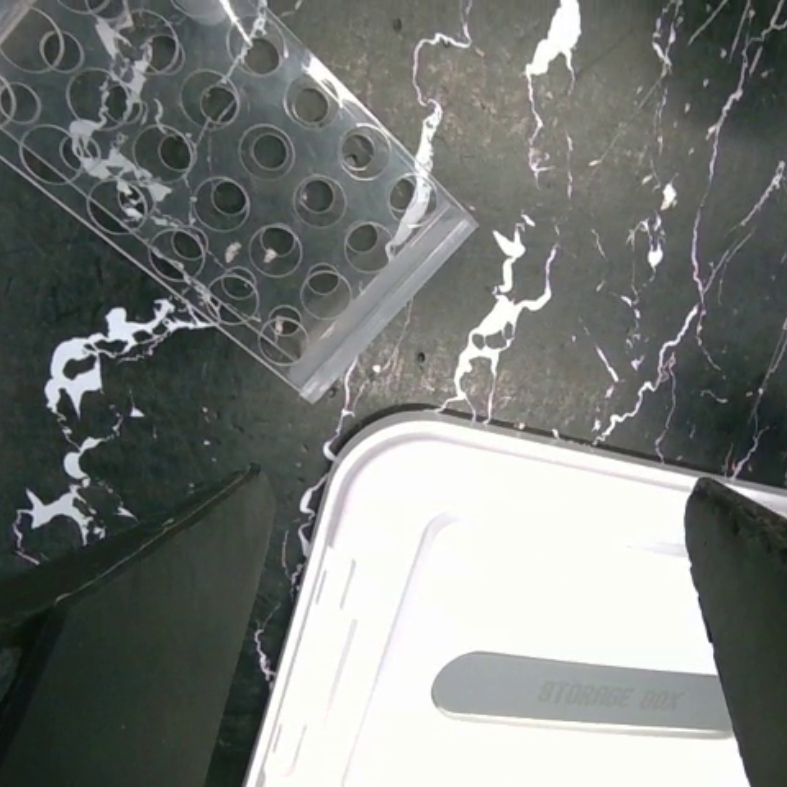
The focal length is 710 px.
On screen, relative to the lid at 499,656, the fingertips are higher.
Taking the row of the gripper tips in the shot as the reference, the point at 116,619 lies below it.
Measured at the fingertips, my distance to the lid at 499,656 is 17.5 centimeters.
